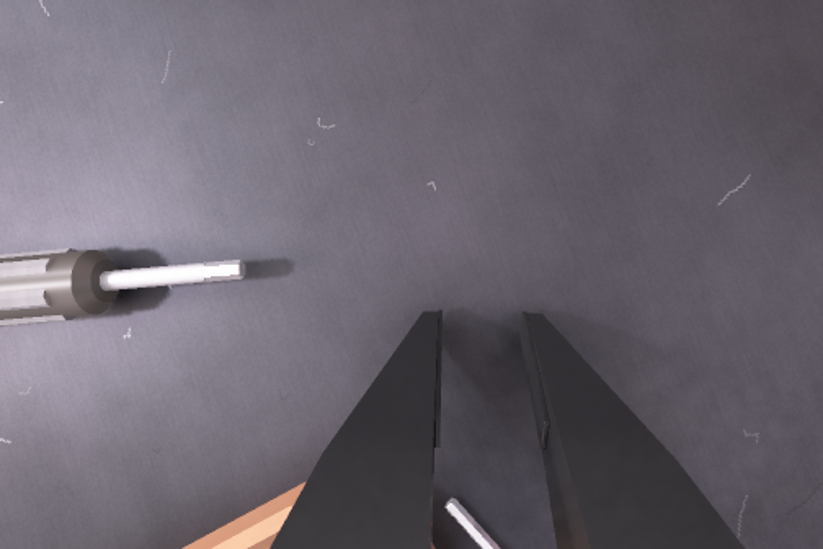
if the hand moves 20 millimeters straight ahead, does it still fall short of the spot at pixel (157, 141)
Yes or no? Yes.
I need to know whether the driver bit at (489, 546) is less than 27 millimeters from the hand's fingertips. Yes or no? No.
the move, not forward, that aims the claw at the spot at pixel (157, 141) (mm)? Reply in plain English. Shift 97 millimeters to the left and 41 millimeters up.
